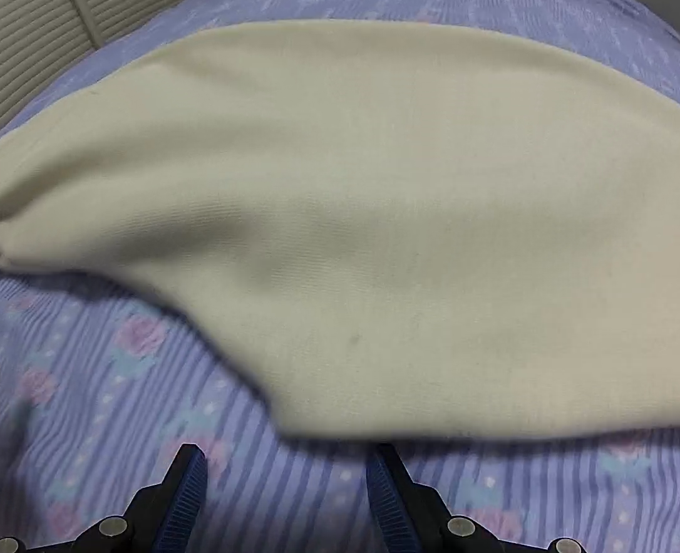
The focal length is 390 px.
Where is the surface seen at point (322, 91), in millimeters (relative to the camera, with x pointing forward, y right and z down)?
(201, -7, -105)

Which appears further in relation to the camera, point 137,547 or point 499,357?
point 499,357

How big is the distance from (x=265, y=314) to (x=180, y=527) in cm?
6.9

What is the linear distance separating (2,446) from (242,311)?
0.126 meters

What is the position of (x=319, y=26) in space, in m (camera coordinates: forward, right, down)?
(0.220, -0.007, -0.168)

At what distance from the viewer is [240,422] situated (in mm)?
114

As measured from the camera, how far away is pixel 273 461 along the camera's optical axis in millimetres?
106

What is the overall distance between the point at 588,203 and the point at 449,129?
0.073 metres

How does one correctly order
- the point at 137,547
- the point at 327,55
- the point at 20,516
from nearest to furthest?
1. the point at 137,547
2. the point at 20,516
3. the point at 327,55

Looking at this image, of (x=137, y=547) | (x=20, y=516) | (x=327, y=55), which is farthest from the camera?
(x=327, y=55)

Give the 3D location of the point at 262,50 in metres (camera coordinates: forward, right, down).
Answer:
(0.230, -0.046, -0.158)

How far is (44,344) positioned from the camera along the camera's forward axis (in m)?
0.138

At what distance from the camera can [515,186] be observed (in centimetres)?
15.2

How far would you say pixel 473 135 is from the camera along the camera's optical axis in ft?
0.565

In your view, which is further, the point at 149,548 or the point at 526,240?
the point at 526,240

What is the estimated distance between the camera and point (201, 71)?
231 mm

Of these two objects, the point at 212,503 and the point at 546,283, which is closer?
the point at 212,503

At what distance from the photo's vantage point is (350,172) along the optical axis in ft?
0.525

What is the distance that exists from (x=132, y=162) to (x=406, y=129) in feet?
0.429

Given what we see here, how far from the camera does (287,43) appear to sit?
8.87 inches

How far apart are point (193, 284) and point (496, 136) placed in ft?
0.505

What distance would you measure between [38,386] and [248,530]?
0.362 ft

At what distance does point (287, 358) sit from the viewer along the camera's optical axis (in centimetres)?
11.4
